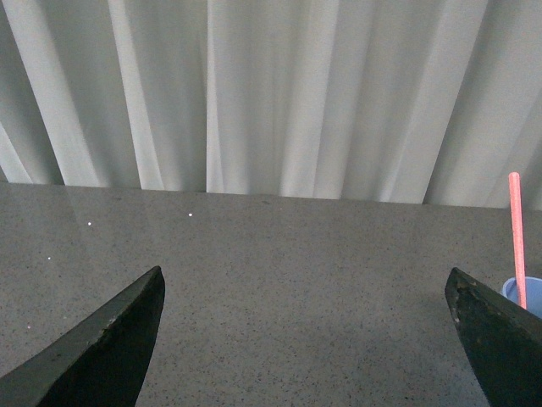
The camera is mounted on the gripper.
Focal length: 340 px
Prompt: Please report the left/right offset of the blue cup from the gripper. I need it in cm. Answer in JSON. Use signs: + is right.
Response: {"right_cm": 26.8}

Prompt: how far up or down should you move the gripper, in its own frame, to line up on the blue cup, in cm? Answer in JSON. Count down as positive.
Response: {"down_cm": 17.5}

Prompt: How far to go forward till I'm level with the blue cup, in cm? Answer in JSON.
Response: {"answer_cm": 18.6}

